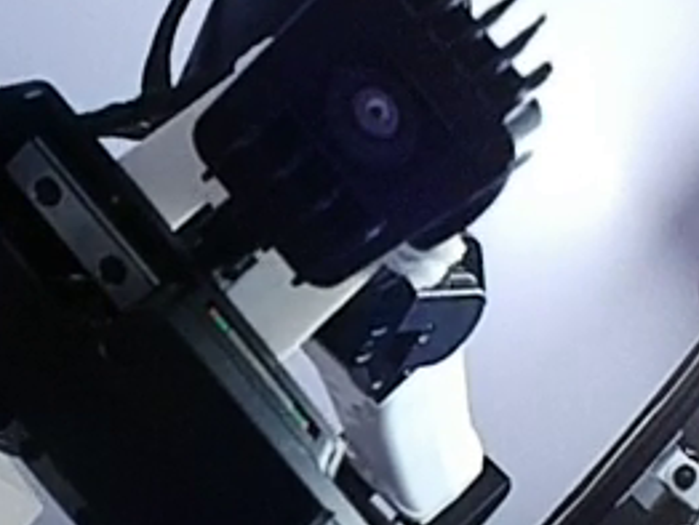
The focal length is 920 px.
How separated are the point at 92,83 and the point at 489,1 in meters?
0.620

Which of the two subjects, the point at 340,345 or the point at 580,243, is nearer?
the point at 340,345

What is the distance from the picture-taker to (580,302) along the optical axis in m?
0.816

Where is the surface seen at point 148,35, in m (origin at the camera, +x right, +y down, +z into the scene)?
(-0.155, -0.181, 0.700)

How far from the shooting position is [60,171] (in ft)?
0.557

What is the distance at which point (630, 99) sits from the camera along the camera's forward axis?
796 mm

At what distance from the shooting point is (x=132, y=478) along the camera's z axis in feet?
0.557

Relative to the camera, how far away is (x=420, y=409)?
1.268ft

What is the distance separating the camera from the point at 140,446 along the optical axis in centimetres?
16.7

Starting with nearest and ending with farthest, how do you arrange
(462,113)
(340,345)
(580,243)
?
1. (462,113)
2. (340,345)
3. (580,243)

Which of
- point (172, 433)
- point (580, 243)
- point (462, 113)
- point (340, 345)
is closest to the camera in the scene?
point (462, 113)

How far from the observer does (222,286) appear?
0.610 ft

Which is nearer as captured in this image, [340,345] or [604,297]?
[340,345]

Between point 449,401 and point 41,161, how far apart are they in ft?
0.887

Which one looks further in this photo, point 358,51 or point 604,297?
point 604,297

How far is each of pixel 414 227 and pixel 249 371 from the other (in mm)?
48

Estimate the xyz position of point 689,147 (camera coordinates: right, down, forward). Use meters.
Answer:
(0.320, -0.106, 0.816)

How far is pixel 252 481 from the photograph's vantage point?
0.163 m

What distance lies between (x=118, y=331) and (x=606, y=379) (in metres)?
0.738

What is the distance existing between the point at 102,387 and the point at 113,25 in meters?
0.585

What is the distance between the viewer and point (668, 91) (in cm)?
80.3

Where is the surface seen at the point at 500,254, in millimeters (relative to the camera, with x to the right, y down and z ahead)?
(131, -7, 791)

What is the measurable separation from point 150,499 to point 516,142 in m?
0.098
